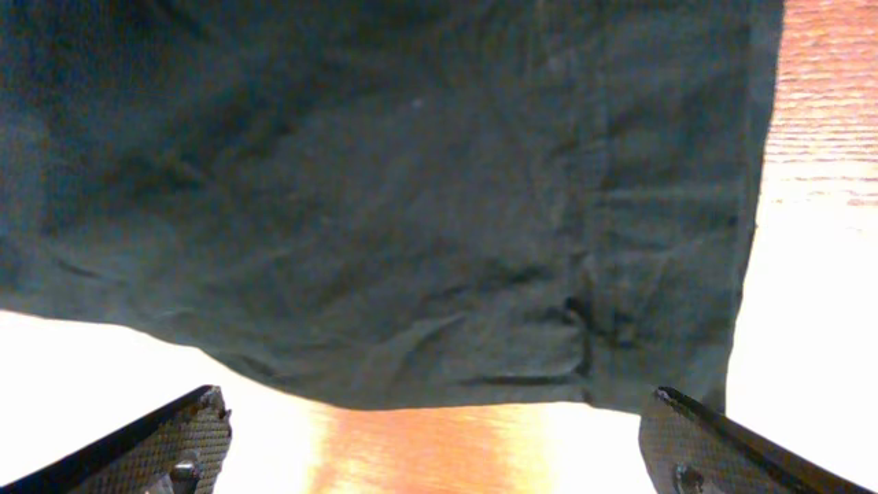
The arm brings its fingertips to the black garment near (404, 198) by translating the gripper 1.4 cm to the left, 0.8 cm up and 11.6 cm forward.
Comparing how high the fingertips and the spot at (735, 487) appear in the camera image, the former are higher.
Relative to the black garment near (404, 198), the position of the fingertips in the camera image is lower.
